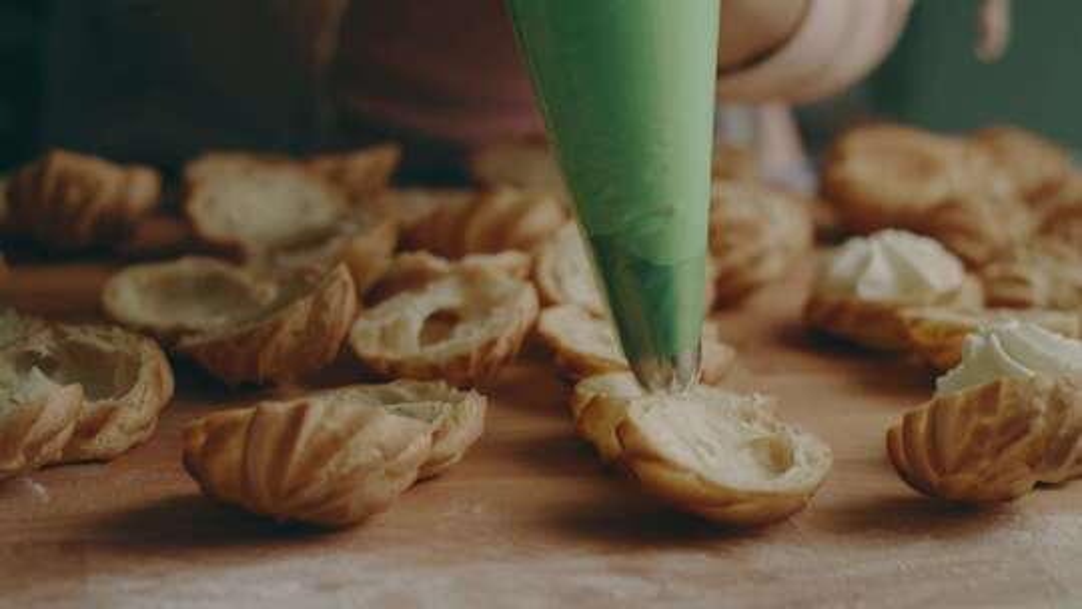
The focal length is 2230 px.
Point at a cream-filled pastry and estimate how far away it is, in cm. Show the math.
Pixel: (886, 287)
Edge pixels: (806, 307), (962, 269)
Size in pixels = √((962 − 806)² + (307 − 269)²) = 161 px
Physical size ≈ 5.2 cm
Depth = focal length × physical size / size in pixels = 2230 × 5.2 / 161 = 72.0 cm
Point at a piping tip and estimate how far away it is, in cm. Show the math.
Pixel: (668, 371)
Edge pixels: (636, 375), (698, 367)
Size in pixels = √((698 − 636)² + (375 − 367)²) = 63 px
Physical size ≈ 1.6 cm
Depth = focal length × physical size / size in pixels = 2230 × 1.6 / 63 = 56.6 cm
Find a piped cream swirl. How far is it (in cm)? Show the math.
Pixel: (890, 269)
Edge pixels: (820, 271), (960, 265)
Size in pixels = √((960 − 820)² + (271 − 265)²) = 140 px
Physical size ≈ 4.5 cm
Depth = focal length × physical size / size in pixels = 2230 × 4.5 / 140 = 71.7 cm
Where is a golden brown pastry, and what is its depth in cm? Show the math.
Pixel: (239, 315)
Edge pixels: (103, 297), (347, 329)
Size in pixels = √((347 − 103)² + (329 − 297)²) = 246 px
Physical size ≈ 7.4 cm
Depth = focal length × physical size / size in pixels = 2230 × 7.4 / 246 = 67.1 cm
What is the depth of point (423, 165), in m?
0.891
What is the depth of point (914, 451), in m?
0.594
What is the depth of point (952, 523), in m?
0.586
